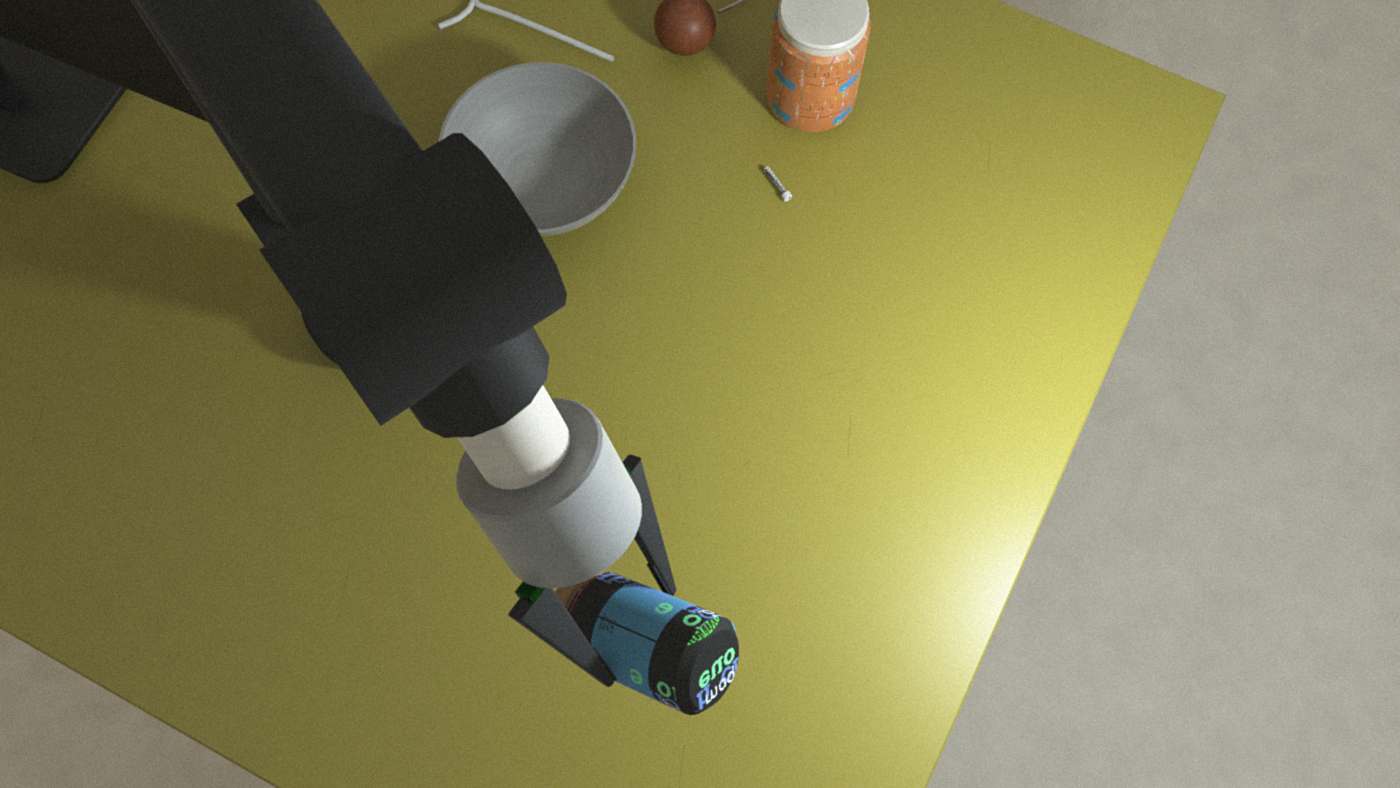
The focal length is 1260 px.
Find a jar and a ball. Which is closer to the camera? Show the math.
Jar: at (655, 640), depth ≈ 73.5 cm
Ball: at (684, 26), depth ≈ 123.5 cm
Comparison: 73.5 < 123.5
Closer: jar
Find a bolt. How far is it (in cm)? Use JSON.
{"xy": [779, 186], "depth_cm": 122.6}
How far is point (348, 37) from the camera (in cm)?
129.3
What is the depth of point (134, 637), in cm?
107.1
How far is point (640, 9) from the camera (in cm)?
130.8
